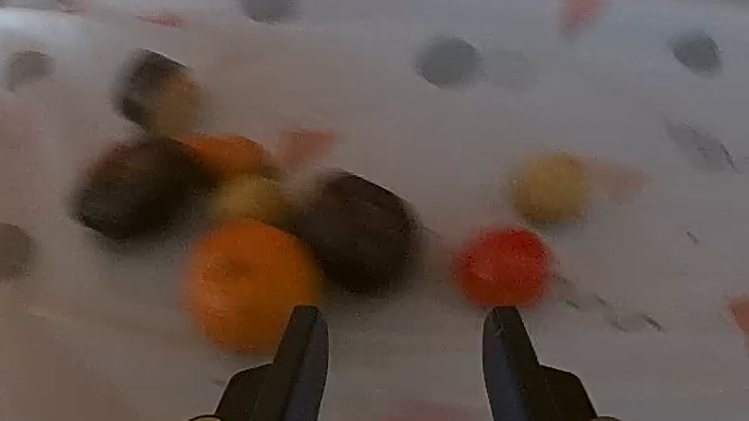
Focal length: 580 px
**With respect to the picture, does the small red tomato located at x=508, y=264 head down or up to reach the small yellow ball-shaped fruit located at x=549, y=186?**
up

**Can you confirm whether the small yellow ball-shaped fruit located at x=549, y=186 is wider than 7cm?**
Nope.

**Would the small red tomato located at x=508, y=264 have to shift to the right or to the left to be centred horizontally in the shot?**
left

